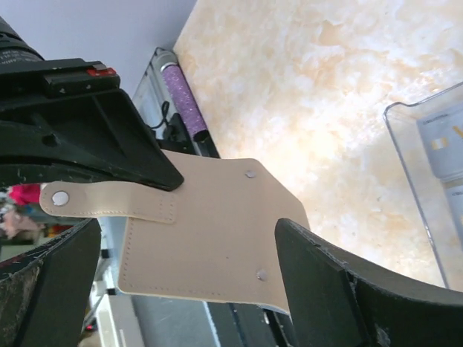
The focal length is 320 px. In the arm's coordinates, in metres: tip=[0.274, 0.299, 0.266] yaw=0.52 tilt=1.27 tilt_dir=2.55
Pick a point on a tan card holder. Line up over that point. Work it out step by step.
Tan card holder: at (199, 253)
Spot straight below the gripper: (416, 227)
Gap right in the picture ≈ -0.024 m
Gap up in the picture ≈ -0.015 m
Picture right, in the arm's axes = (cos(yaw), sin(yaw)) = (cos(0.52), sin(0.52)) = (0.868, 0.497)
Picture up, in the arm's axes = (-sin(yaw), cos(yaw)) = (-0.497, 0.868)
Move = gap right · picture right + gap up · picture up = -0.024 · (0.868, 0.497) + (-0.015) · (-0.497, 0.868) = (-0.013, -0.025) m
Goal = tip + move = (0.274, 0.299) + (-0.013, -0.025) = (0.261, 0.274) m
Distance to move = √((-0.013)² + (-0.025)²) = 0.028 m
Lined up before moving (within 0.02 m)? 0.028 ≥ 0.02, so no
